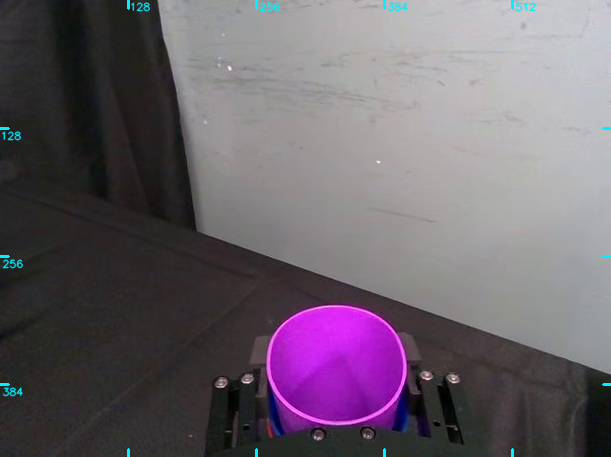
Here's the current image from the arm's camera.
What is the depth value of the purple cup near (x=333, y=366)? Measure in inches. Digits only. 7.5
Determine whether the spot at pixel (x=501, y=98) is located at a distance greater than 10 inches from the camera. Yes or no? Yes.
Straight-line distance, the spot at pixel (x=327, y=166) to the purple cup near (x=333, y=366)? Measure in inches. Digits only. 21.6
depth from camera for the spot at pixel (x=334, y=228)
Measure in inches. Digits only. 29.6
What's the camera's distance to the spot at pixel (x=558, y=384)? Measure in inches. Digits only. 11.3
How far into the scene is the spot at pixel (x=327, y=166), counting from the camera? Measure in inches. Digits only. 27.6
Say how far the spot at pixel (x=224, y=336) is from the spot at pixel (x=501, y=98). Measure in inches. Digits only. 18.7
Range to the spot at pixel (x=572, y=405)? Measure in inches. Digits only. 10.7
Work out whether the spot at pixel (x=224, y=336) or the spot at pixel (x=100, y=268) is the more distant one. spot at pixel (x=100, y=268)
